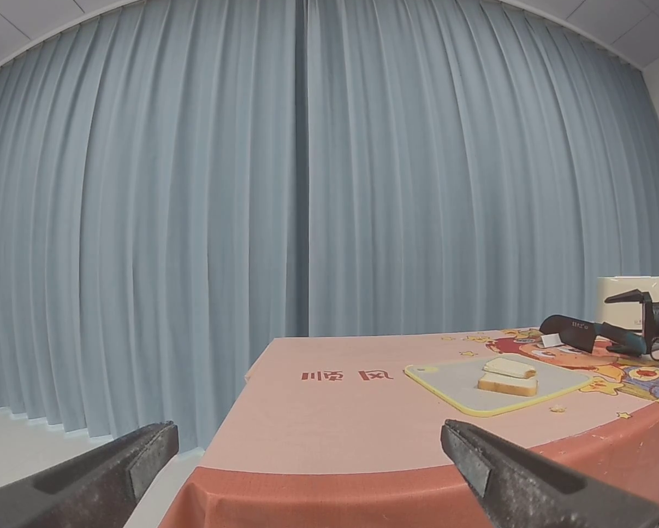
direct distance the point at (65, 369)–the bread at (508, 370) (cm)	193.3
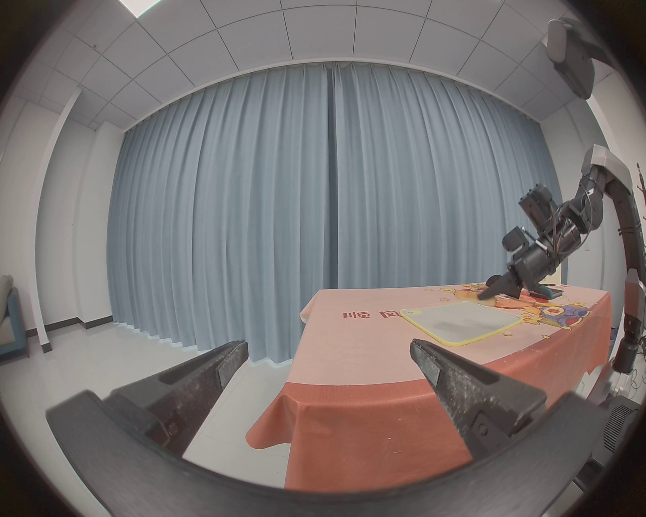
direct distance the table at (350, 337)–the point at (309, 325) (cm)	9.8
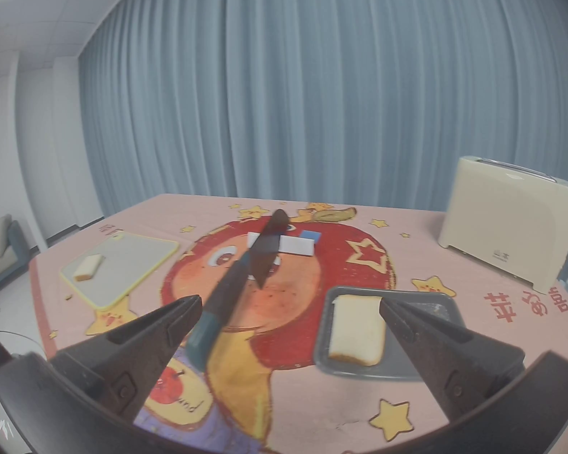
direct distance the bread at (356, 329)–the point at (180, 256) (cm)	30.6
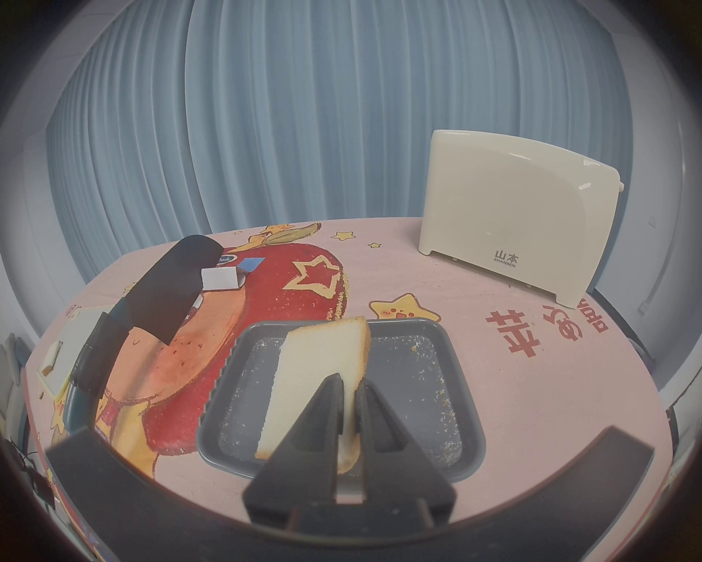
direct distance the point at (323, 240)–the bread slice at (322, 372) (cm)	25.3
